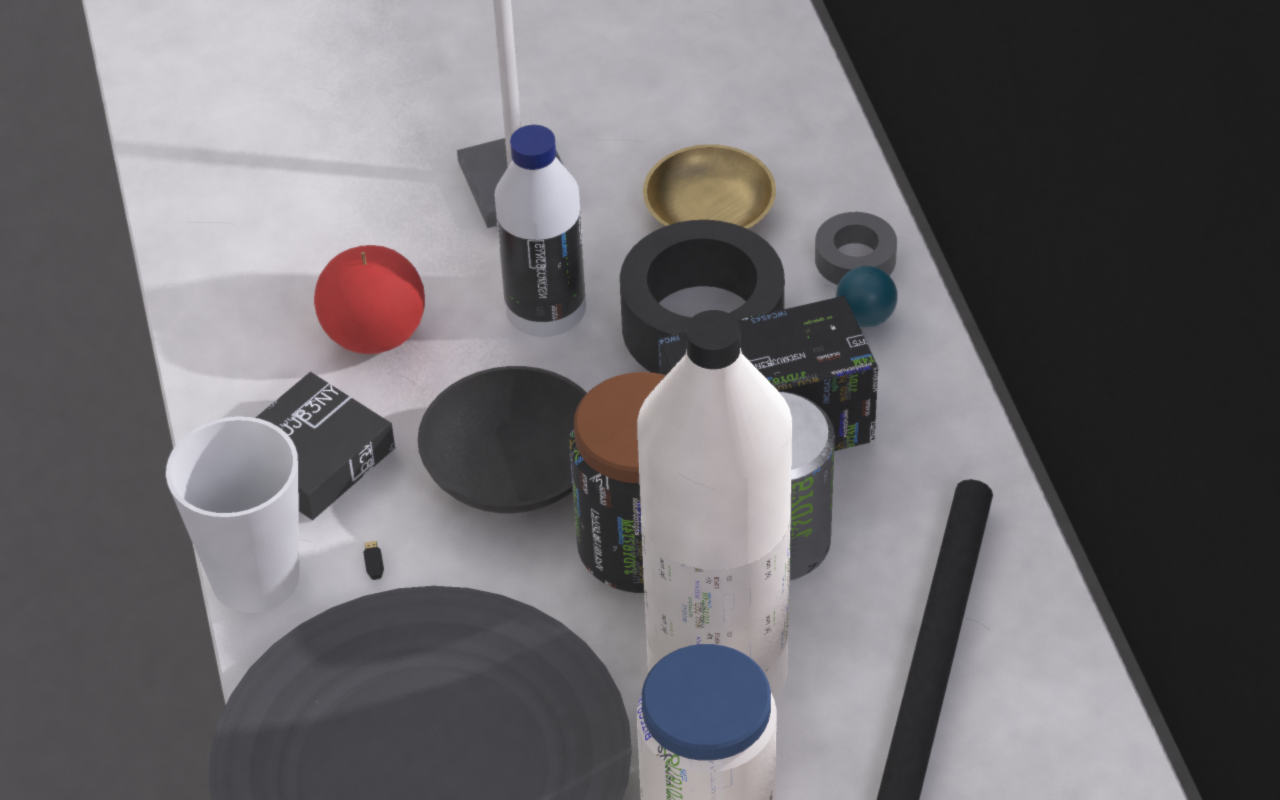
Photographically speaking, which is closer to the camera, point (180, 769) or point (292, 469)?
point (292, 469)

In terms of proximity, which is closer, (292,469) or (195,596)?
(292,469)

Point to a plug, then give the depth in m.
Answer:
[373, 560], 1.832 m

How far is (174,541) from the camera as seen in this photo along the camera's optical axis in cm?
275.2

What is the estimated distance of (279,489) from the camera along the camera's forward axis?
180.6cm

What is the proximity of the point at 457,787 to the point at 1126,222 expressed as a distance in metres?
0.94

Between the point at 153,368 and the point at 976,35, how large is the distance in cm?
90.5

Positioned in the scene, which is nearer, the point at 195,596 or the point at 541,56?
the point at 541,56

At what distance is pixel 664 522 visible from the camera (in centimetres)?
161.8

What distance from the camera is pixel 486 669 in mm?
1773

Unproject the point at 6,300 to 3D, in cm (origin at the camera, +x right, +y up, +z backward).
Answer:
(-66.8, 10.5, -297.6)

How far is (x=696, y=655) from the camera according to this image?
5.394 ft

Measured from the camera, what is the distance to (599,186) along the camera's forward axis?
206.9cm

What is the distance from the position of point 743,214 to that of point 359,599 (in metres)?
0.44

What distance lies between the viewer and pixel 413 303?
1.93 metres

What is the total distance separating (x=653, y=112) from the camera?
6.956ft

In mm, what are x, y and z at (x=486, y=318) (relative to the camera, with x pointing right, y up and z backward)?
(-108, 57, -1983)

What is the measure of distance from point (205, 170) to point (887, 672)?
66.9 cm
